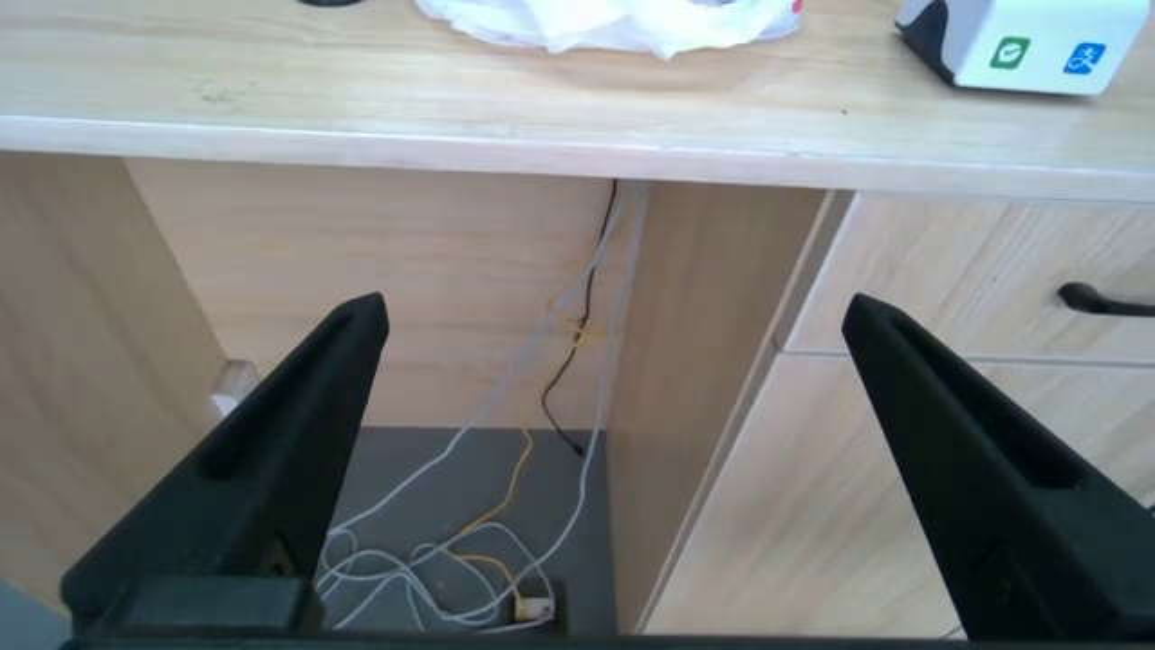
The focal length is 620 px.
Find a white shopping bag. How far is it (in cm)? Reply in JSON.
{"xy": [646, 29], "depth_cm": 34.8}
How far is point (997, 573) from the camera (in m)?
0.087
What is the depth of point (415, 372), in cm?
121.5
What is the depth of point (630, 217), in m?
0.923
